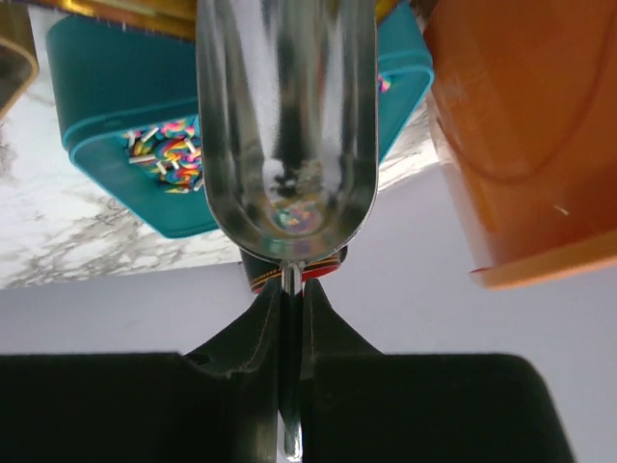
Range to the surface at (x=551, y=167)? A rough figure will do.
Approx. 15 cm.
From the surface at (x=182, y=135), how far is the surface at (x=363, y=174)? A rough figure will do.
Approx. 19 cm.
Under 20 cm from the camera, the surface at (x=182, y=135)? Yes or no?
No.
